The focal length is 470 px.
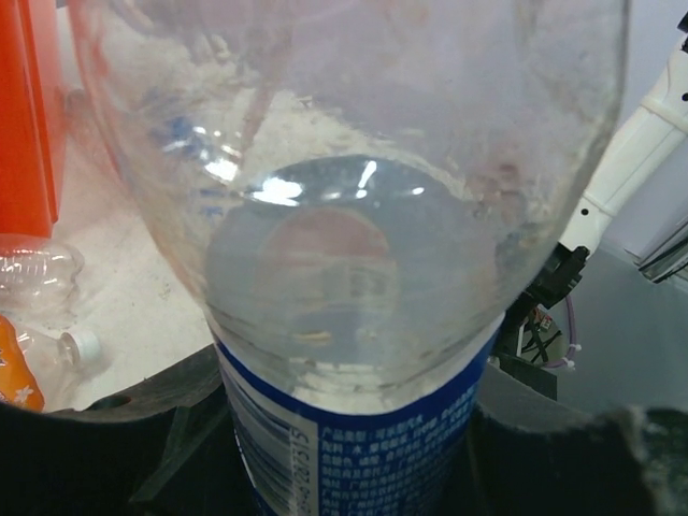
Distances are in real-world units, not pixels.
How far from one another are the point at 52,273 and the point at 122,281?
0.071 m

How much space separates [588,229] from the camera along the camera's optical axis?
426 millimetres

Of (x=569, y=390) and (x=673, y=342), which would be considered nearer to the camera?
(x=569, y=390)

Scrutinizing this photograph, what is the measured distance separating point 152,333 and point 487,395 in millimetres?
400

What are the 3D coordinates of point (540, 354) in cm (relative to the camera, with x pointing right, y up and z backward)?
(23.8, -11.6, -55.0)

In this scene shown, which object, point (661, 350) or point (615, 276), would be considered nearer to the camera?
point (661, 350)

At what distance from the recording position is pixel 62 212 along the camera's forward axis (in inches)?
18.99

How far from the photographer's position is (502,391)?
0.263 ft

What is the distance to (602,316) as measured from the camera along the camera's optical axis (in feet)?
2.071

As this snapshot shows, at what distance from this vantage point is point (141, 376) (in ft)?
1.297

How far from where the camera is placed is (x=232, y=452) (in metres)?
0.087

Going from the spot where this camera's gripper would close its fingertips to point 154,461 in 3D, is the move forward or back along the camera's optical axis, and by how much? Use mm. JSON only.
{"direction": "back", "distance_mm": 93}

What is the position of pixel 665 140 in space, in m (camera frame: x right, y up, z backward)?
(0.274, 0.100, -0.382)

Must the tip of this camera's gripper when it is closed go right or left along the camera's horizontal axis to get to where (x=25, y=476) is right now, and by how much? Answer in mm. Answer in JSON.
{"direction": "left", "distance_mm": 29}

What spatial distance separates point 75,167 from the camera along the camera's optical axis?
52.8 cm

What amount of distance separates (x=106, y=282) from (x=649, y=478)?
18.90 inches

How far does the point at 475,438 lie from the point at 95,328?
419 millimetres

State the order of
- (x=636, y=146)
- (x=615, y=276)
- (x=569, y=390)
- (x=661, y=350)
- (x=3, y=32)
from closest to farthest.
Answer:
(x=3, y=32) < (x=636, y=146) < (x=569, y=390) < (x=661, y=350) < (x=615, y=276)

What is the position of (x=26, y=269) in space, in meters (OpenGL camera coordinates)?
(-0.248, -0.009, -0.372)

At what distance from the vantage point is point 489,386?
8.2cm

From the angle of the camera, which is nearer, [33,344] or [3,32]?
[3,32]

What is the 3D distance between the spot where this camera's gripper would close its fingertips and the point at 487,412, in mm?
83

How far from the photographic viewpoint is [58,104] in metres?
0.483

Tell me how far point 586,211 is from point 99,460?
45.8 cm

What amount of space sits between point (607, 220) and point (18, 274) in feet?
1.651

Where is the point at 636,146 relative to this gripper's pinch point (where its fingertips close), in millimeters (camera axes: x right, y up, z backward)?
(254, 116, -243)

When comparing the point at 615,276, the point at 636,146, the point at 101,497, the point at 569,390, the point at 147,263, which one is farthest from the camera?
the point at 615,276
